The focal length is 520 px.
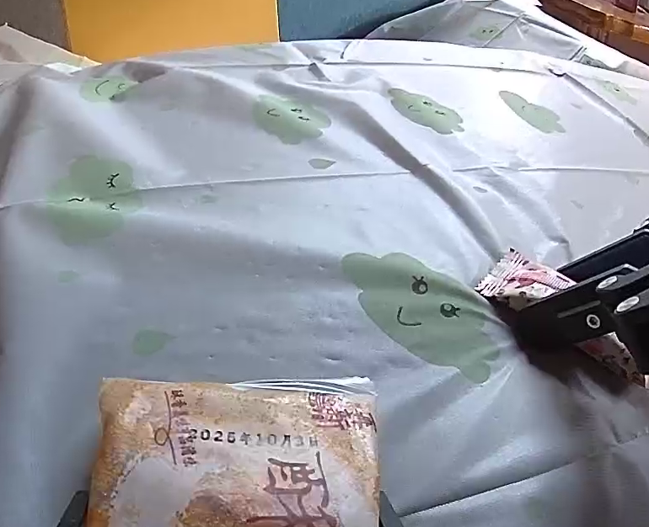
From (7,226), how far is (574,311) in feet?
0.730

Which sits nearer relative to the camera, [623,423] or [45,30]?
[623,423]

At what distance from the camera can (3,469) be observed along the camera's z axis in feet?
0.368

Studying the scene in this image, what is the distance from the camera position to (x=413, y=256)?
0.203 m

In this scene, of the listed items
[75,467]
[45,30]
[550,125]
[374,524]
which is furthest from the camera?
[45,30]

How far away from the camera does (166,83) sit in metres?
0.324

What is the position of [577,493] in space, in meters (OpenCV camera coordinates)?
(0.075, 0.060, 0.125)

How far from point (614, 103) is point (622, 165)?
0.147 m

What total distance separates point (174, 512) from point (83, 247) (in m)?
0.131

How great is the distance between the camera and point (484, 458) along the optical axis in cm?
13.2

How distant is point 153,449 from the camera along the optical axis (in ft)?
0.326

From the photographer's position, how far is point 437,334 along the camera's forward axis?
0.170 meters

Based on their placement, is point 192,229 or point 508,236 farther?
point 508,236

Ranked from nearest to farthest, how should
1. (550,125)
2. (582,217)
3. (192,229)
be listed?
(192,229) < (582,217) < (550,125)

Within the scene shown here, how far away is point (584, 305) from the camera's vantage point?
0.487 feet

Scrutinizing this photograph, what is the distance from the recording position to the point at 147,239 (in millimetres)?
194

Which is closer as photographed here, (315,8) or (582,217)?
(582,217)

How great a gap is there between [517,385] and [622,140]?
0.958 ft

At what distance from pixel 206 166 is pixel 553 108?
0.283 m

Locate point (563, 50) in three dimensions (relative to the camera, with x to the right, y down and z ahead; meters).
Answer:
(0.357, -0.323, 0.658)

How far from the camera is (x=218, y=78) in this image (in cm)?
33.6

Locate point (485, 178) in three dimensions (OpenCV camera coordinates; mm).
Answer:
(85, -47, 262)
